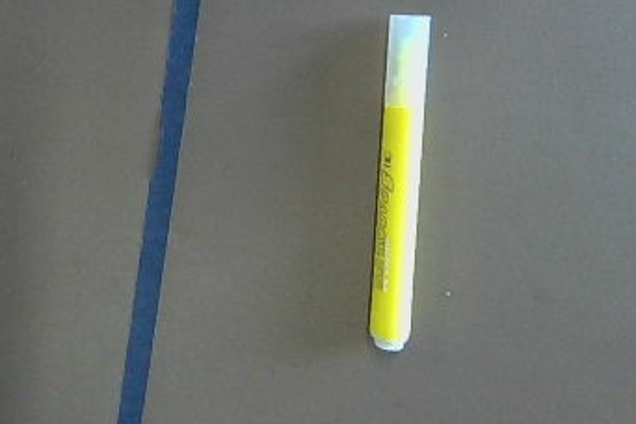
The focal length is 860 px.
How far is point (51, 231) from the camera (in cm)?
34.2
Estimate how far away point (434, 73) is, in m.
0.340
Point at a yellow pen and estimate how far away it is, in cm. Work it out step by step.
Position in the image: (400, 160)
Opposite edges: (388, 350), (409, 16)
Span in the image = √((409 - 388)² + (350 - 16)²) = 335 px
True span ≈ 13.3 cm
Distance from the camera = focal length · true span / span in the image = 860 · 13.3 / 335 = 34.1 cm
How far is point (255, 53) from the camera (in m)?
0.337
